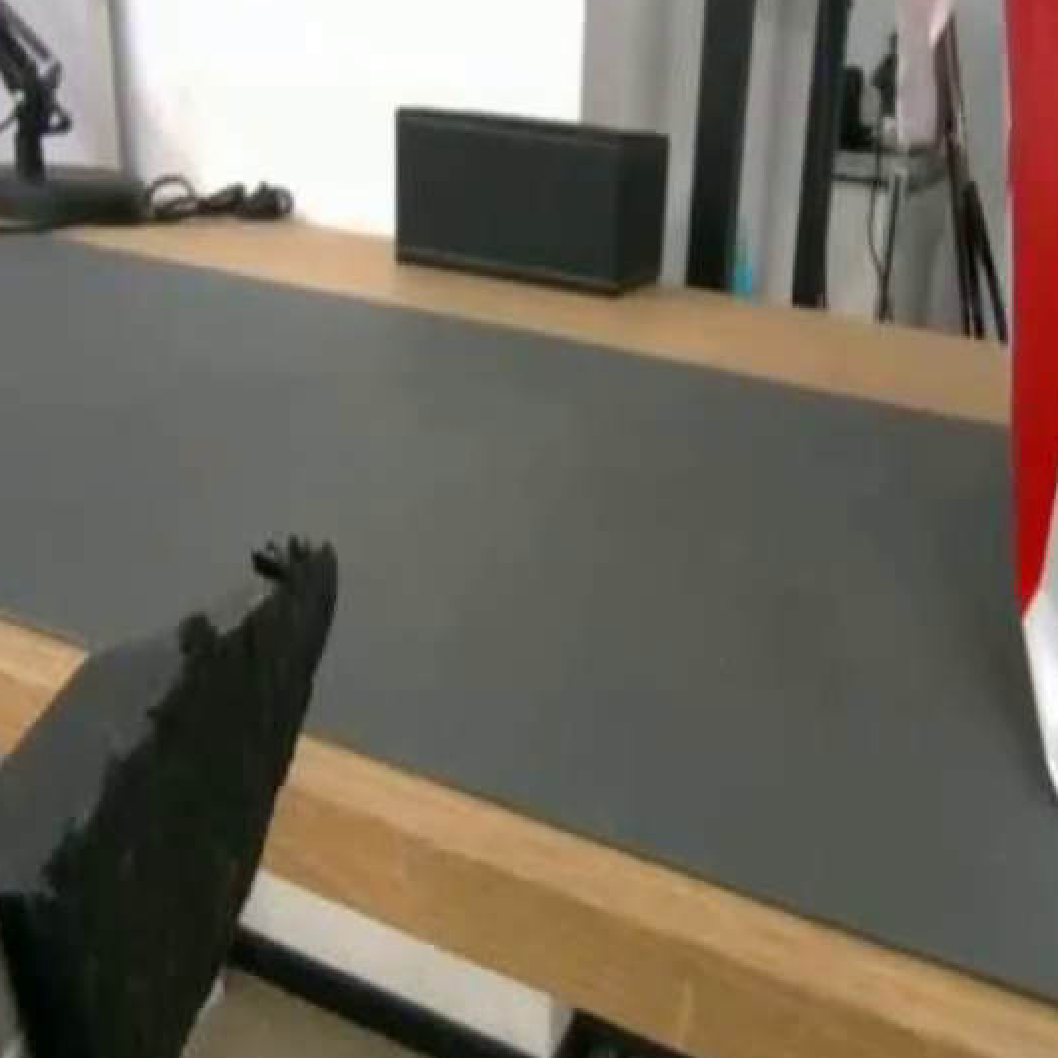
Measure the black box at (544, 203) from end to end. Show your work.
Physical size ≈ 22.4 cm
Opposite edges: (396, 186), (663, 217)
Size in the image = √((663 − 396)² + (217 − 186)²) = 269 px
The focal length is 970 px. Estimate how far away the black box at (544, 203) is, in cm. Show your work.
Distance = focal length × physical size ÷ size in the image = 970 × 22.4 ÷ 269 = 80.8 cm
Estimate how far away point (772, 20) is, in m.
1.251
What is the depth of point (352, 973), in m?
1.292
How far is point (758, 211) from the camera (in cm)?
138.5
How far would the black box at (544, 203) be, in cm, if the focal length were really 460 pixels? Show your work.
Distance = focal length × physical size ÷ size in the image = 460 × 22.4 ÷ 269 = 38.3 cm
